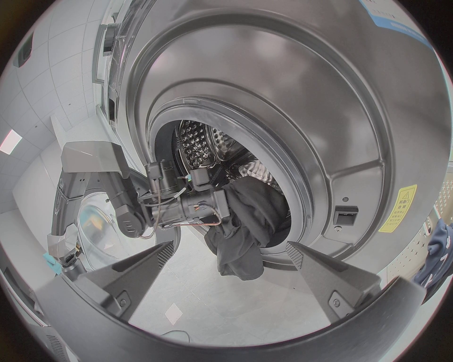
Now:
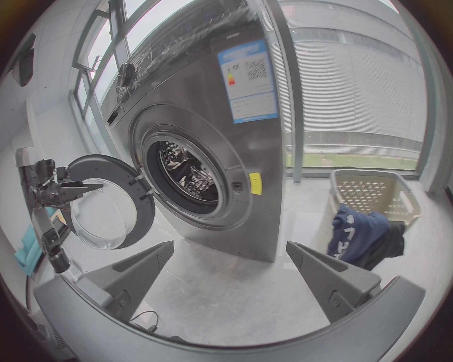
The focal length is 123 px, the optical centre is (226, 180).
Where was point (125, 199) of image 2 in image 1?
hidden
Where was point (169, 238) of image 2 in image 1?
[201, 256]
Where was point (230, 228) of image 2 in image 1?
[293, 269]
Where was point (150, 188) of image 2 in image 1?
hidden
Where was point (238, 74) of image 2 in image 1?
out of view
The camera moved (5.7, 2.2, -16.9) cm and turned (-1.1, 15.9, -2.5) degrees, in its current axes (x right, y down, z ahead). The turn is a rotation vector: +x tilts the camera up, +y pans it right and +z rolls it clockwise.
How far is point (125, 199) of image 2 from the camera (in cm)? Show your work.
In image 1: hidden, so can't triangulate
Estimated depth ≈ 39.2 cm
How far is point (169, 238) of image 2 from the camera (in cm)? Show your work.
In image 1: (201, 256)
Lens distortion: too large to triangulate
Estimated depth ≈ 75.6 cm
